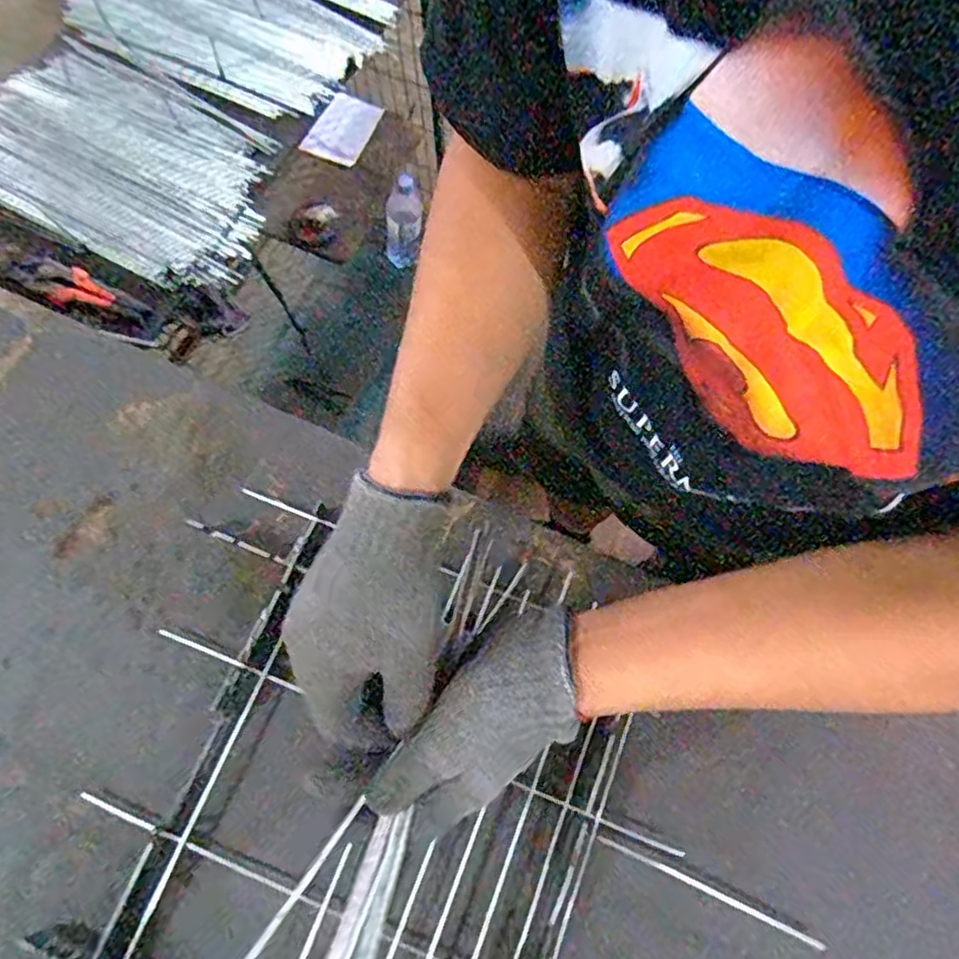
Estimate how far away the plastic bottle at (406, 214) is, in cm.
131.2
